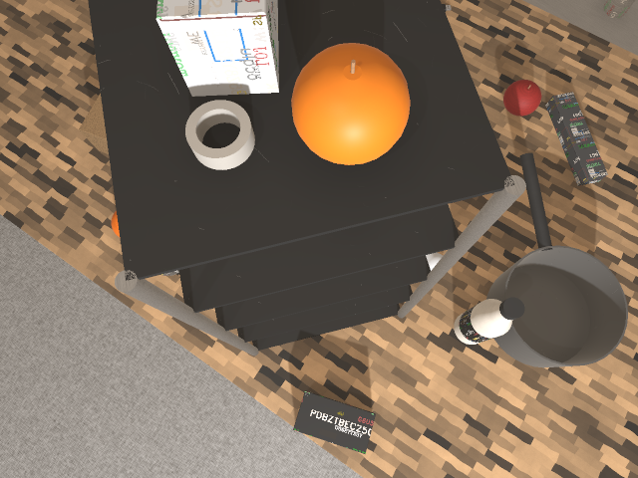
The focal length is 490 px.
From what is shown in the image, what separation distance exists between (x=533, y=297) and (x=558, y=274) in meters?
0.069

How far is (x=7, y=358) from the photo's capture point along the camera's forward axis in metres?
1.582

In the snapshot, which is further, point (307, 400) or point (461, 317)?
point (461, 317)

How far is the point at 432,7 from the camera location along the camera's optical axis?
0.403 m

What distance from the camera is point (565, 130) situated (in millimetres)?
999

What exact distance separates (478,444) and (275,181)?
0.709 meters

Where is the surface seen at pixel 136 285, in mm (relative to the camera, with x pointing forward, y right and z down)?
(339, -126, 32)

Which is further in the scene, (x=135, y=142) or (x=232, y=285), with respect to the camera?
(x=232, y=285)

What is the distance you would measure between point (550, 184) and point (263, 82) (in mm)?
812

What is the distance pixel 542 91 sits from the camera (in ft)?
3.492

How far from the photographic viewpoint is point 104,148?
101.5 centimetres

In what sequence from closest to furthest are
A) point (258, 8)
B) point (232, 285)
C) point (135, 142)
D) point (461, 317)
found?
point (258, 8)
point (135, 142)
point (232, 285)
point (461, 317)

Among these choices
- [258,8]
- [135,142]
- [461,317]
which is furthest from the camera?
[461,317]

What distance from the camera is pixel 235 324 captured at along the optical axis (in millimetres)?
627

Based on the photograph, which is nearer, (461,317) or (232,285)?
(232,285)

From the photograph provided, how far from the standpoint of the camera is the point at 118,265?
96.9 cm

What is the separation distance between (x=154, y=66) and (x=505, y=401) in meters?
0.796

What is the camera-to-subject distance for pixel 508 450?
33.59 inches

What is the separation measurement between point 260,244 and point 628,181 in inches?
37.01

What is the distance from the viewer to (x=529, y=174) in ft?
2.817

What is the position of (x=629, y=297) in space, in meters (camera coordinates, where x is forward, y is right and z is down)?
(0.927, 0.584, 0.110)

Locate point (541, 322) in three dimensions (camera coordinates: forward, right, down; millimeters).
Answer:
(913, 413, 154)

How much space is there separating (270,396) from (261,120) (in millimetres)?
638
